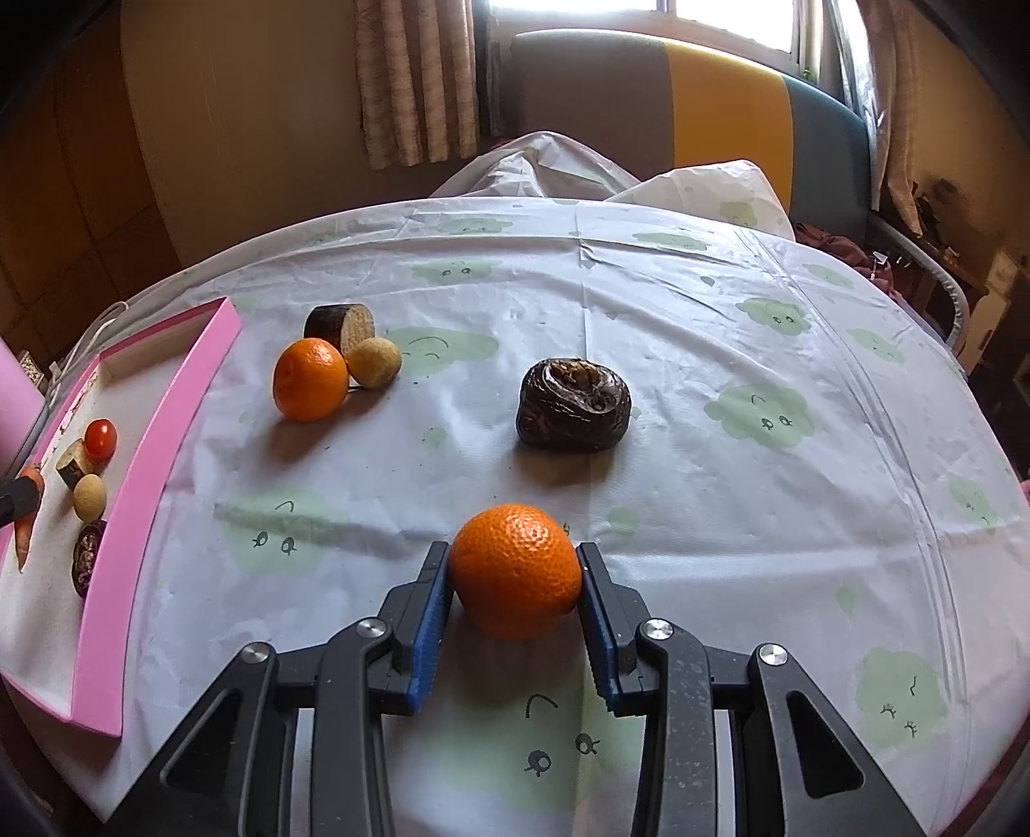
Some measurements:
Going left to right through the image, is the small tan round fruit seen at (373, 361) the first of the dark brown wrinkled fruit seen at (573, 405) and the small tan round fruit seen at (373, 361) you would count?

yes

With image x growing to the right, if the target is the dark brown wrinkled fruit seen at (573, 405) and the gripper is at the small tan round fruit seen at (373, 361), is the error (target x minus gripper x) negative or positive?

positive

